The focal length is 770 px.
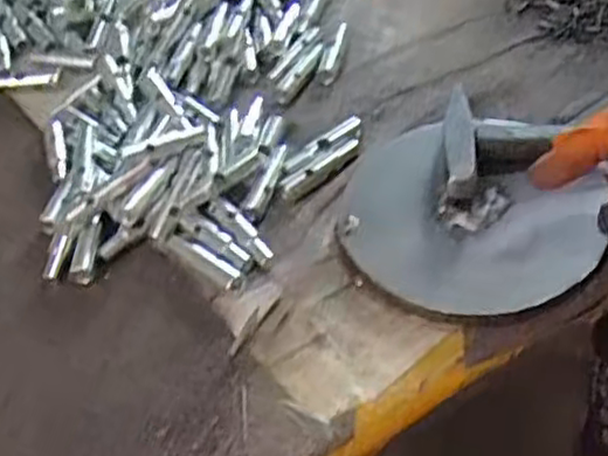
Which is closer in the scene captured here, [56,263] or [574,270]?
[574,270]

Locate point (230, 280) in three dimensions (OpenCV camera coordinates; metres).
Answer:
(-0.035, 0.025, 0.370)

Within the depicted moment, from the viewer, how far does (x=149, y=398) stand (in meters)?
0.34

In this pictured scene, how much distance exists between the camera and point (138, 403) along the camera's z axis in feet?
1.11

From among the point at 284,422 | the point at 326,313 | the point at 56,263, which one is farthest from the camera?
the point at 56,263

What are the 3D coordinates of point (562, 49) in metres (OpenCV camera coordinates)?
(0.154, -0.106, 0.460)

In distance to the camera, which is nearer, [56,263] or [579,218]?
[579,218]

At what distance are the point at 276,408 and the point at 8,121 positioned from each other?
292mm

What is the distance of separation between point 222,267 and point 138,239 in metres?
0.06

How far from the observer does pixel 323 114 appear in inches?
17.87

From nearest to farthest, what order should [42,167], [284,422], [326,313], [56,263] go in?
[284,422] < [326,313] < [56,263] < [42,167]

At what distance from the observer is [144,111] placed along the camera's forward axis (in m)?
0.47

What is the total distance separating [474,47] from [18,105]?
295mm

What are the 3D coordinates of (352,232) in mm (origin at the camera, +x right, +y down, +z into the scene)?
(24, 2, 375)

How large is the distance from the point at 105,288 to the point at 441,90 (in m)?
0.22

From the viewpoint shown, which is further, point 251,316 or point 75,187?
point 75,187

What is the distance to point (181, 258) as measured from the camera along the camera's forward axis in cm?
39.0

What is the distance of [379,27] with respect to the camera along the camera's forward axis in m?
0.51

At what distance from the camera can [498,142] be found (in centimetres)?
38.5

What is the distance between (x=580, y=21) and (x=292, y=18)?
180 millimetres

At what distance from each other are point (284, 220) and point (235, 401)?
0.11 m

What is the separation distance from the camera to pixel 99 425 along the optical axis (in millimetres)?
334

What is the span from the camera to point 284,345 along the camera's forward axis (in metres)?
0.34
